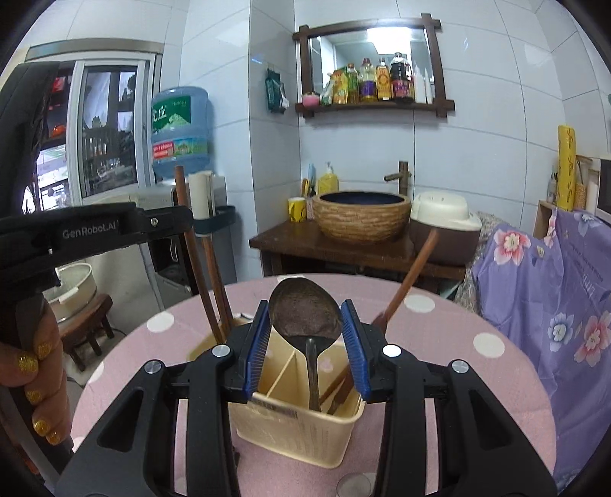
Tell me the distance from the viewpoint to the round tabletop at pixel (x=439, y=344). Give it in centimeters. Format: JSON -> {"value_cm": 33.9}
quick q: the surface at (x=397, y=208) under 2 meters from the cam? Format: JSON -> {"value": true}
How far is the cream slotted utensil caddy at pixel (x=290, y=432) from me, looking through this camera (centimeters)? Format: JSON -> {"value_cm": 14.9}
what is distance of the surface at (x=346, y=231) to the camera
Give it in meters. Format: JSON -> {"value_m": 0.769}
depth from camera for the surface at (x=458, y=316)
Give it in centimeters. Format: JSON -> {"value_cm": 39.6}
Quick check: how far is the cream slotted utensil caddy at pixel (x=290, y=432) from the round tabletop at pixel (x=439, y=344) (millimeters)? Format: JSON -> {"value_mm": 313}
